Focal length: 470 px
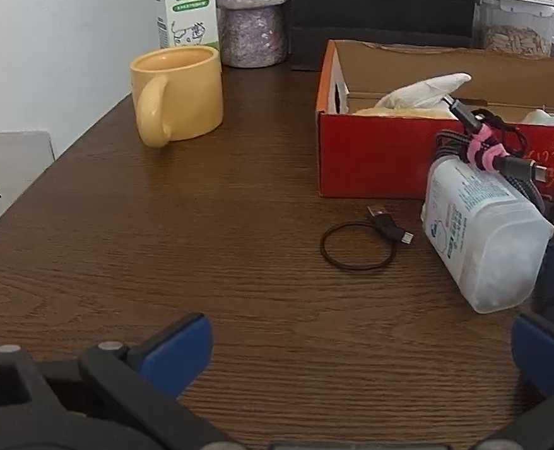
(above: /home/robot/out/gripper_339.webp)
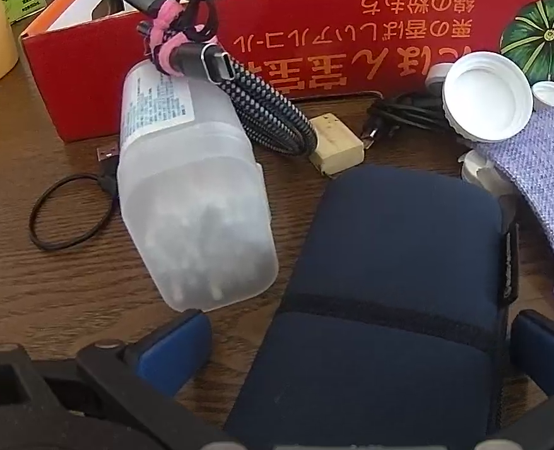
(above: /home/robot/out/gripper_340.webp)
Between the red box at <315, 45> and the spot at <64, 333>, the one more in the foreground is the spot at <64, 333>.
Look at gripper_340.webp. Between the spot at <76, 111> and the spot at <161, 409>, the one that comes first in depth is the spot at <161, 409>.
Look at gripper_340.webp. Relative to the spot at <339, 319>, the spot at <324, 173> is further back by 0.087 m.
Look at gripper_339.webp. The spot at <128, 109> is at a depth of 0.564 m.
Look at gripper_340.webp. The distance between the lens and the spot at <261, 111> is 0.164 m.
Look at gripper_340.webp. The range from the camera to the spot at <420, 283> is 0.131 m.
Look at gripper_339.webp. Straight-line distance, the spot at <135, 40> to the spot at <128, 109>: 0.303 m.
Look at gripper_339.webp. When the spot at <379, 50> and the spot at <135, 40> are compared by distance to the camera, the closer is the spot at <379, 50>.
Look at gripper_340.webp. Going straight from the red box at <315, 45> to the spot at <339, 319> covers 0.151 m.
